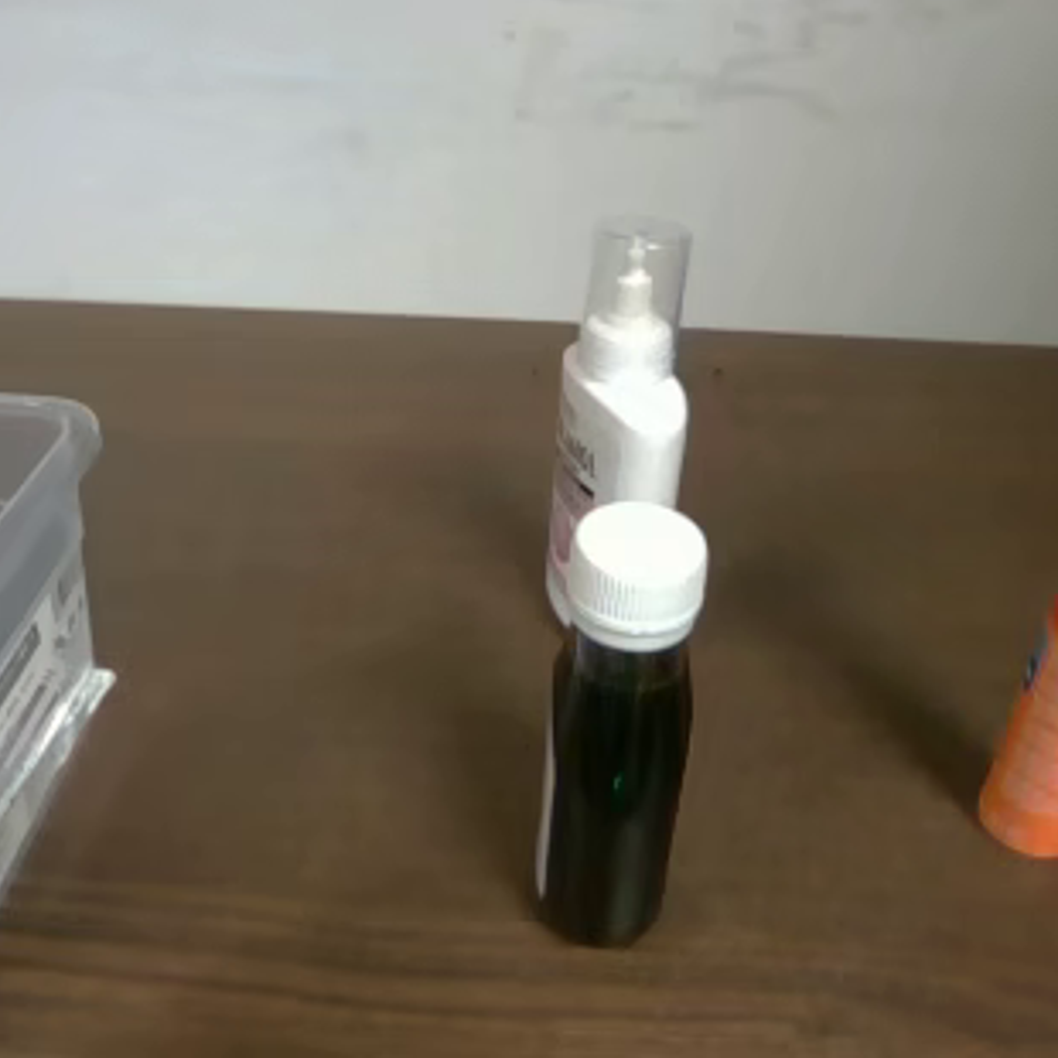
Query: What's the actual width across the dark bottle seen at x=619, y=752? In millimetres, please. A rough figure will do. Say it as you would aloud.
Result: thirty-one millimetres
